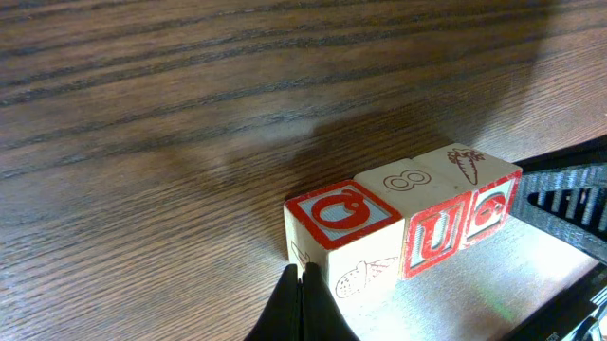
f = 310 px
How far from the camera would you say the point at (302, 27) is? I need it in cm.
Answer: The point at (302, 27) sits about 8.8 cm away.
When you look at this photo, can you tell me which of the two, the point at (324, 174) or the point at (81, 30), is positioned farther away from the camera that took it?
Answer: The point at (324, 174).
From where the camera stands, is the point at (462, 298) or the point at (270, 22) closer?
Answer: That would be the point at (270, 22).
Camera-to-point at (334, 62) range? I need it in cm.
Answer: Looks like 9.7 cm.
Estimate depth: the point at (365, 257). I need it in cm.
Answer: Somewhere near 9.2 cm.
